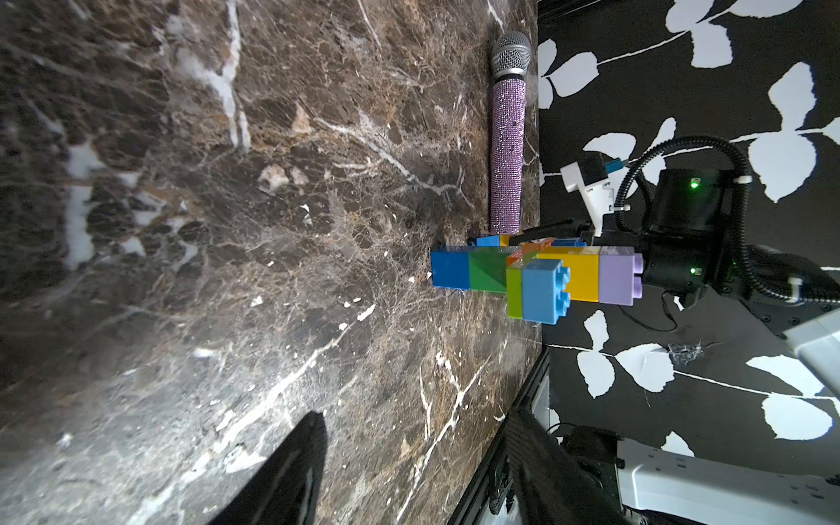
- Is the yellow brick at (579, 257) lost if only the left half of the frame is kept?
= yes
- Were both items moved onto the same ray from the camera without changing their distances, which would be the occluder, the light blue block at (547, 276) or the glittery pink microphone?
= the light blue block
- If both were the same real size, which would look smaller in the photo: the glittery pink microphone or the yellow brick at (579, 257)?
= the glittery pink microphone
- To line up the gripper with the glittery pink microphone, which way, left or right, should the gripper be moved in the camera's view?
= right
